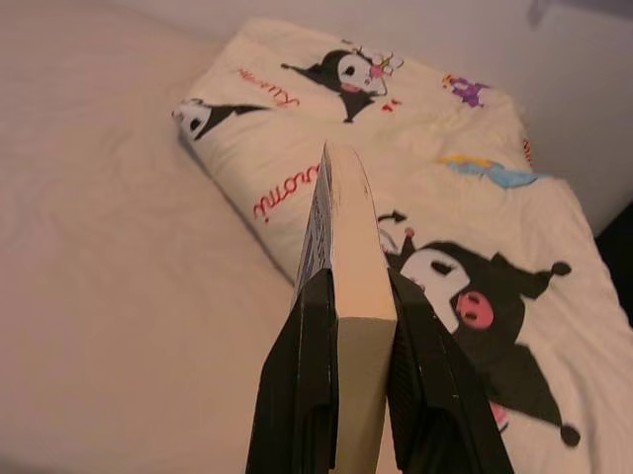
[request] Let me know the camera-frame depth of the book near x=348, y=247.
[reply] approx. 10.2 cm
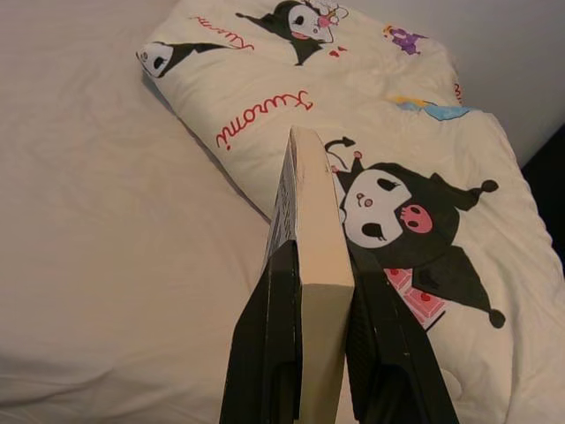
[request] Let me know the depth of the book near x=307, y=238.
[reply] approx. 9.2 cm
